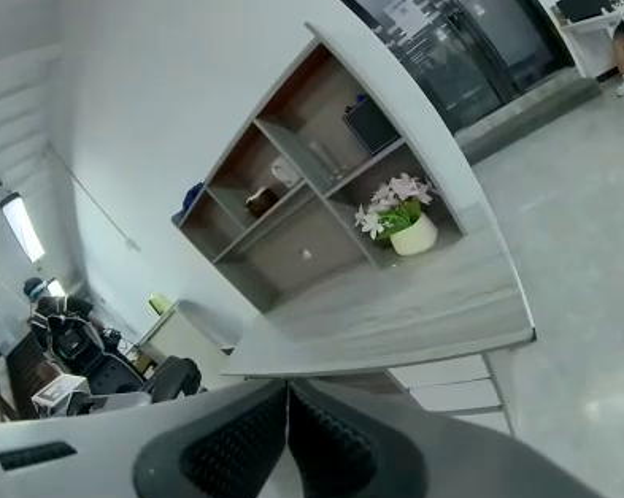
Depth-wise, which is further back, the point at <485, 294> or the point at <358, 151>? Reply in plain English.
That would be the point at <358, 151>.

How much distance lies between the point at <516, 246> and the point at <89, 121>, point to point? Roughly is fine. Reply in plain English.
Somewhere around 275 cm.

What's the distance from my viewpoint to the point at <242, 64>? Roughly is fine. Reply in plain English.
Depth: 64 cm.

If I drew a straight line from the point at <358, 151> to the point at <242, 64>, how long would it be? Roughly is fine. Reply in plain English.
Estimated: 46 cm.

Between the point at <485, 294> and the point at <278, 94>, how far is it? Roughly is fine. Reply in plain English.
Just about 63 cm.

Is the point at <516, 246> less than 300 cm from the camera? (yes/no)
Yes.

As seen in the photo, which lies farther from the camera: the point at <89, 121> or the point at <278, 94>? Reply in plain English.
the point at <89, 121>

